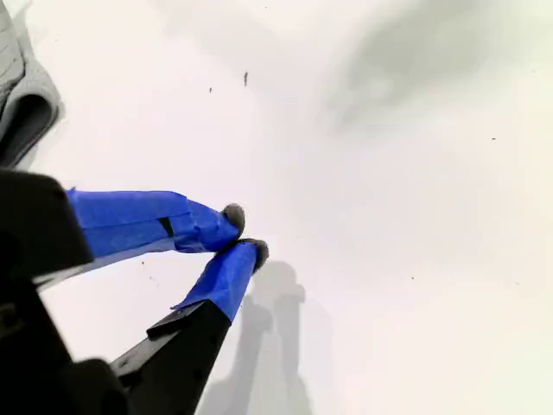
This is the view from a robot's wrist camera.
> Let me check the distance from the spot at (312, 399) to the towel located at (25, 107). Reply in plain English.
The actual distance between the spot at (312, 399) and the towel located at (25, 107) is close to 28.0 centimeters.
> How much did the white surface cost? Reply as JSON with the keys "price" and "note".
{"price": null, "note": "The photo doesn't show what the surface cost, so I can't tell."}
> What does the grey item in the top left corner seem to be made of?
Soft fabric
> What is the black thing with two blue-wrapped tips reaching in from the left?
A robot gripper
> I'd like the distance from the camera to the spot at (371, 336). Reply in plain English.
The spot at (371, 336) has a depth from the camera of 15.4 centimeters.
